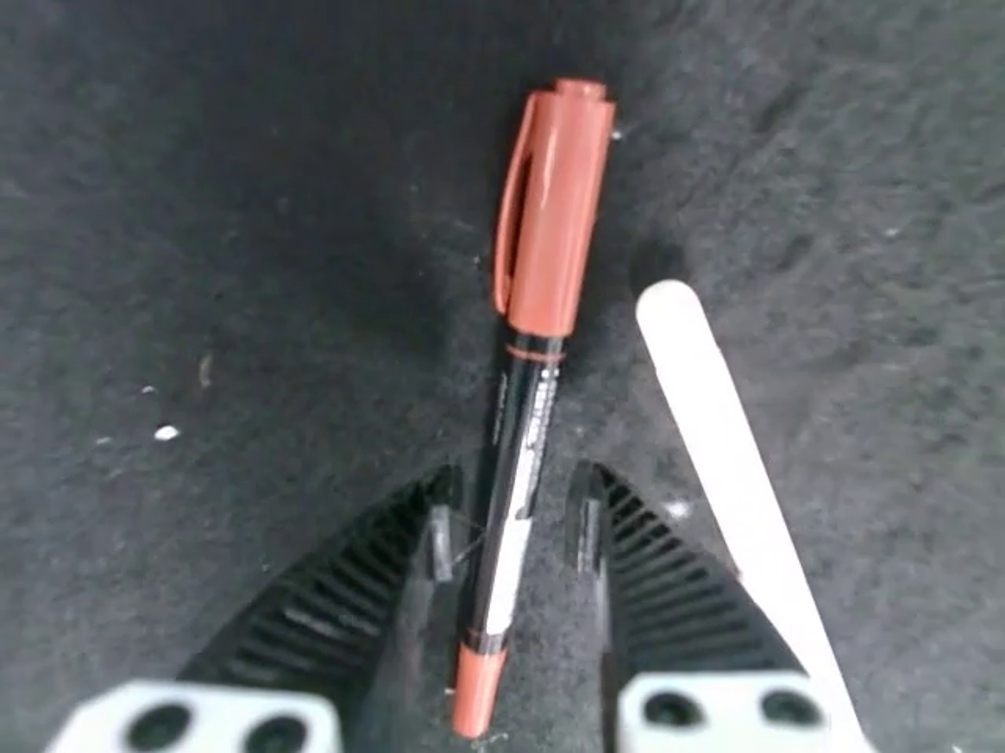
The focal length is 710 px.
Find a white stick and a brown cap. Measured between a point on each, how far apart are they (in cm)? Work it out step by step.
White stick: at (693, 372), depth: about 14.2 cm
Brown cap: at (479, 670), depth: about 16.0 cm
Gap in the image plane: about 8.0 cm
Depth gap = 16.0 - 14.2 = 1.8 cm
Distance = sqrt(gap in the image plane^2 + depth gap^2) = sqrt(8.0^2 + 1.8^2) = 8.2 cm
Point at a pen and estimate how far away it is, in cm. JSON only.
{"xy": [556, 165], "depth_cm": 11.9}
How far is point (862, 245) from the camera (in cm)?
13.5
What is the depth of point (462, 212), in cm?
13.1
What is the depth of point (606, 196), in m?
0.131
